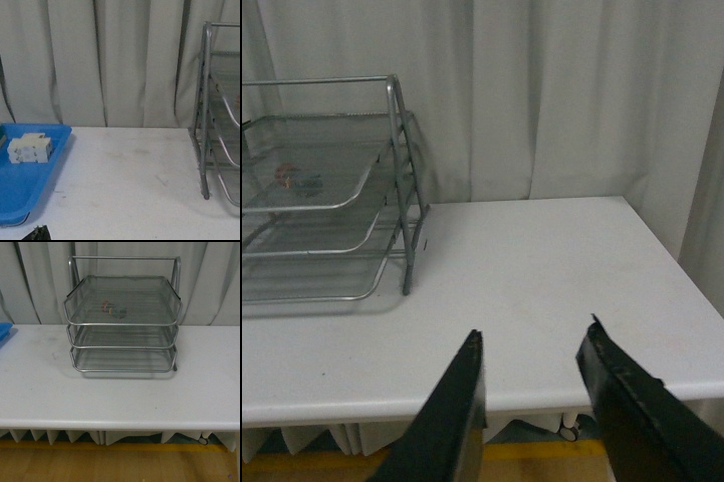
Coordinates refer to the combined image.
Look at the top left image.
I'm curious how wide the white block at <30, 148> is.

Just about 3.2 inches.

